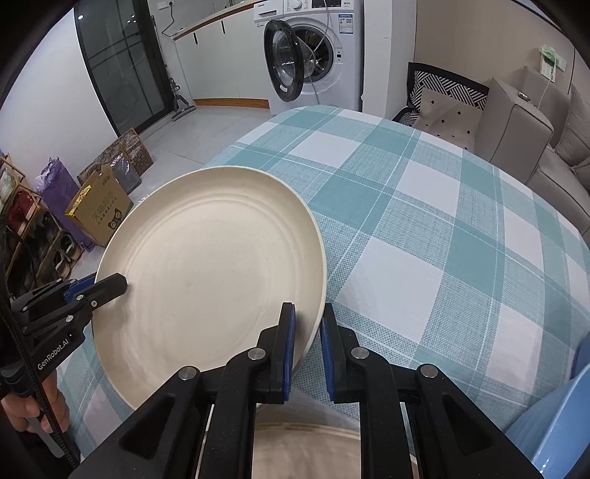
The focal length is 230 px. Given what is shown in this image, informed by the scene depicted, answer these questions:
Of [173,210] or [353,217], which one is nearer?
[173,210]

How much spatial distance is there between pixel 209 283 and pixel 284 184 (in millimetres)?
89

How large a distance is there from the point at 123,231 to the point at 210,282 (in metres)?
0.109

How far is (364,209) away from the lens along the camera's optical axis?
0.223m

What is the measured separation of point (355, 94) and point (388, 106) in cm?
18.3

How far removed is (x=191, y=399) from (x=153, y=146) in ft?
6.676

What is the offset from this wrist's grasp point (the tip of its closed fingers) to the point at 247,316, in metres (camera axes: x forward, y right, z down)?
(0.009, -0.039, 0.003)

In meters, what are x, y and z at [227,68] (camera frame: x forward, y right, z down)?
(1.221, -0.607, -1.443)

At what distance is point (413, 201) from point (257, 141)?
244 millimetres

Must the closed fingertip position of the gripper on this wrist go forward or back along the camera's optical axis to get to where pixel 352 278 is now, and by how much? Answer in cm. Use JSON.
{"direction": "forward", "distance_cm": 5.6}

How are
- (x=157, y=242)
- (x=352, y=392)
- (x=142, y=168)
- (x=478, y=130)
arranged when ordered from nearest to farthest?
(x=352, y=392) < (x=157, y=242) < (x=478, y=130) < (x=142, y=168)

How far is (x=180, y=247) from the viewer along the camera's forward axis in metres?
0.167

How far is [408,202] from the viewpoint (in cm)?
22.4

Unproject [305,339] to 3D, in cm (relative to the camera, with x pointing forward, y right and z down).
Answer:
(10.8, 0.0, 4.2)

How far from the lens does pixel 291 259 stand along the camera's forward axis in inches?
5.86

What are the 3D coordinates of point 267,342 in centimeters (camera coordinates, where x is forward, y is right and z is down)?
(8.8, -1.6, 3.6)

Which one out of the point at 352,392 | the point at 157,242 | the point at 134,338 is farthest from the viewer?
the point at 157,242

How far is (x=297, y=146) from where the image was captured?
0.295m

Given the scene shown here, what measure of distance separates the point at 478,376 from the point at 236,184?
0.853ft

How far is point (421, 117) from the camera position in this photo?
1199 mm

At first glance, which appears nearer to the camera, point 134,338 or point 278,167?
point 134,338

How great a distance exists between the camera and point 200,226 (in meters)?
0.173

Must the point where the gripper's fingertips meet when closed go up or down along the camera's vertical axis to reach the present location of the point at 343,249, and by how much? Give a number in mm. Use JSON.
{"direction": "up", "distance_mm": 42}

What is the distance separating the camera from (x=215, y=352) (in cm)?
12.9

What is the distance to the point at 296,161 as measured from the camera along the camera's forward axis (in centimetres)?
27.5

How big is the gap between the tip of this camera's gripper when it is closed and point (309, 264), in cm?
3.2
